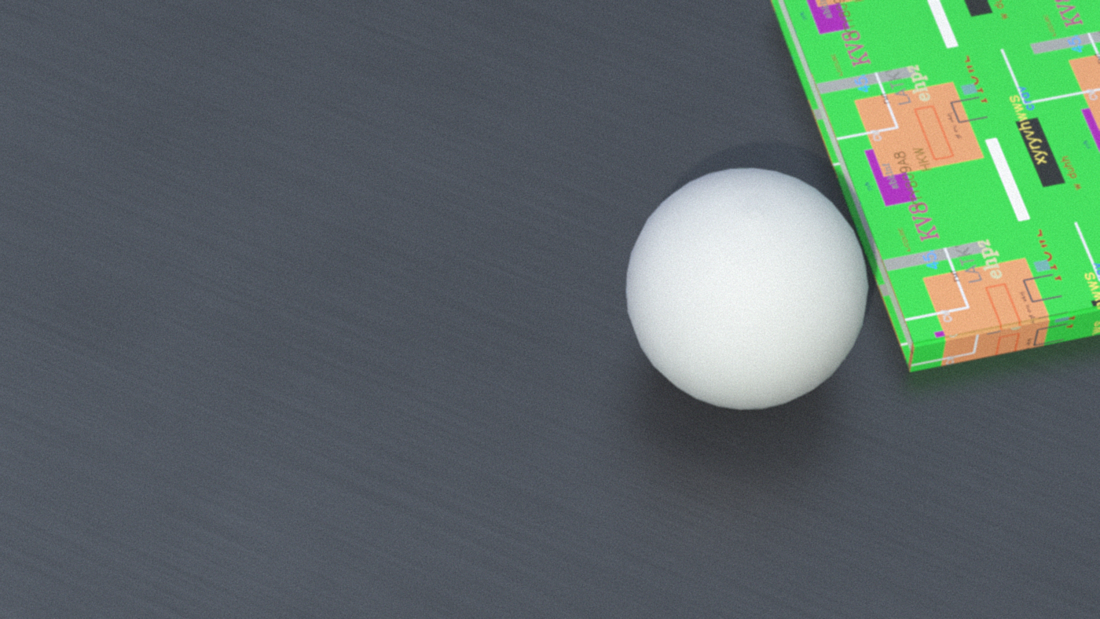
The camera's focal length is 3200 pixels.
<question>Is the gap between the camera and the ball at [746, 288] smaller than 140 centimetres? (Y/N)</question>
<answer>Y</answer>
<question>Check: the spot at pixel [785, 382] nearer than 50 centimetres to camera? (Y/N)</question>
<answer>N</answer>
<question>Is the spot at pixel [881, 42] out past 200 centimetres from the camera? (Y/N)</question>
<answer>N</answer>
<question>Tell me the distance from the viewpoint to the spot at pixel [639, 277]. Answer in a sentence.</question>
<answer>It's about 87.3 centimetres away.</answer>
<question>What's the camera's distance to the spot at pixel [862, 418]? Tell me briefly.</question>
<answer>90.3 centimetres or so.</answer>
